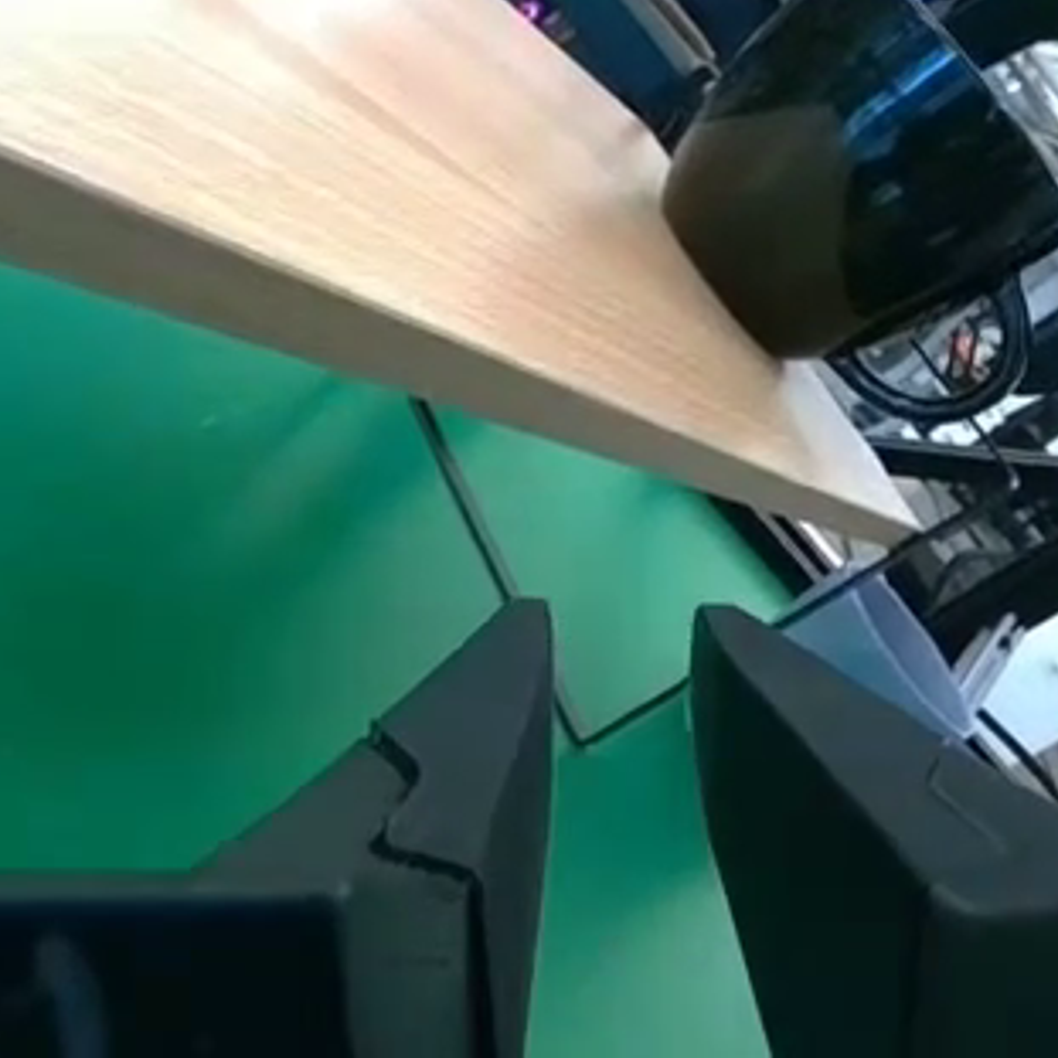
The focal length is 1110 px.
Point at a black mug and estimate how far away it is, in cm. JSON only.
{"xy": [862, 202], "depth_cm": 29.8}
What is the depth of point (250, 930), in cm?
3.5
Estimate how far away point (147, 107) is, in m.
0.114
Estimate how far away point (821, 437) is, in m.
0.312
